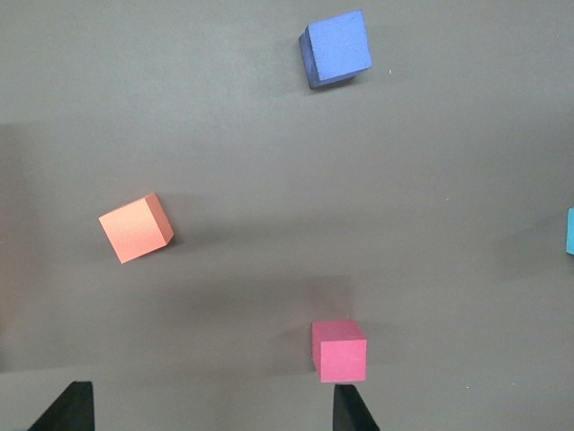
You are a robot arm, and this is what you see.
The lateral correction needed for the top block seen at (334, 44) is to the right.
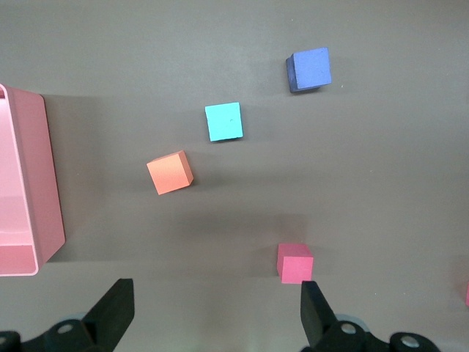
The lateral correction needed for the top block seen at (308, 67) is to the right.
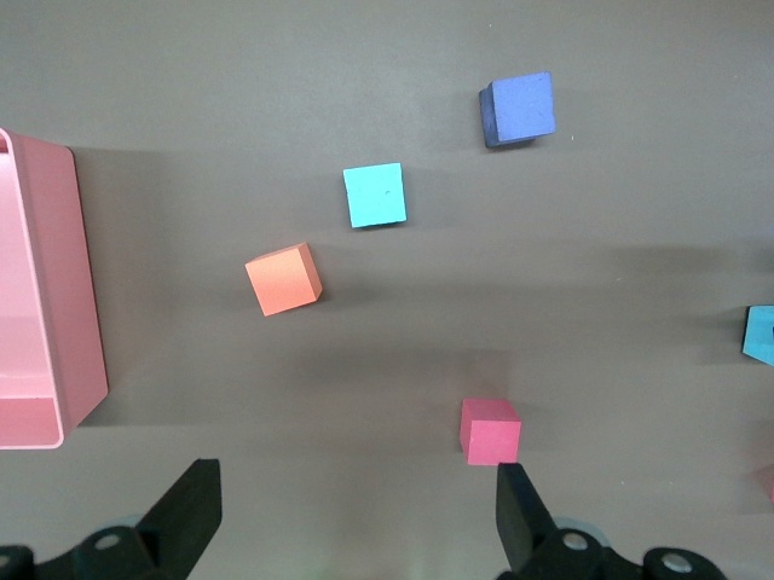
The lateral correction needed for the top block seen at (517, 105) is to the right.
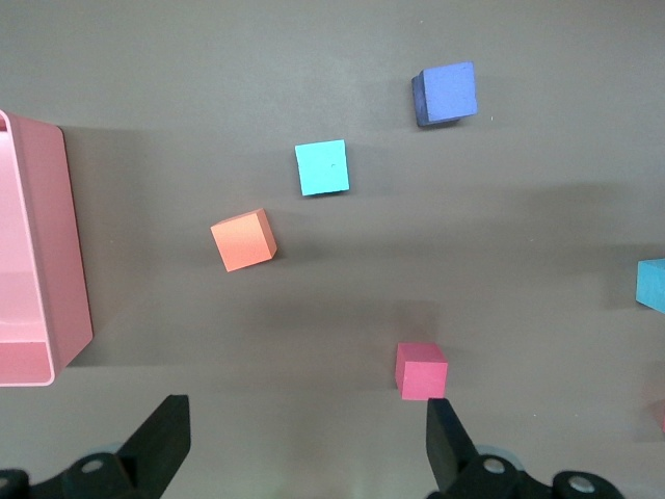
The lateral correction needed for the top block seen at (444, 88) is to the right.
